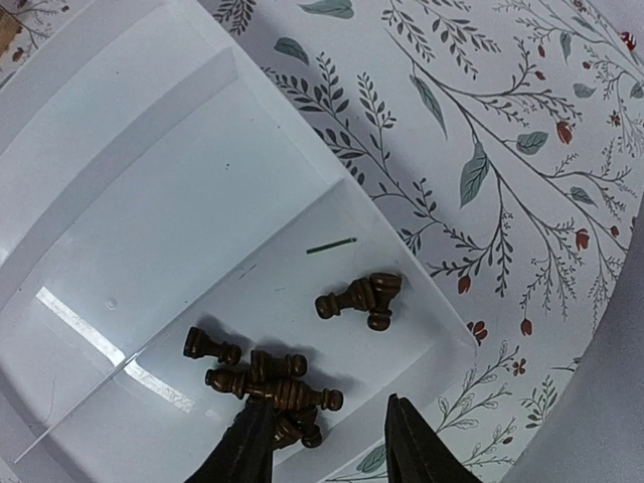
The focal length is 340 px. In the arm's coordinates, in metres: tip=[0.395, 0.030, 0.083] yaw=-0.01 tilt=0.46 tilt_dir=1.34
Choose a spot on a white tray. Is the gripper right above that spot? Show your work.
White tray: at (173, 193)
Where the gripper would land: (311, 344)
Offset right in the picture ≈ -0.069 m
Offset up in the picture ≈ 0.077 m
Picture right, in the arm's axes = (cos(yaw), sin(yaw)) = (cos(-0.01), sin(-0.01)) = (1.000, -0.010)
Picture up, in the arm's axes = (-sin(yaw), cos(yaw)) = (0.010, 1.000)
Move = offset right · picture right + offset up · picture up = -0.069 · (1.000, -0.010) + 0.077 · (0.010, 1.000) = (-0.068, 0.078) m
New position = tip + move = (0.395, 0.030) + (-0.068, 0.078) = (0.327, 0.108) m
Length of the move = √((-0.068)² + 0.078²) = 0.103 m
Lined up (within 0.02 m)? 0.103 ≥ 0.02, so no
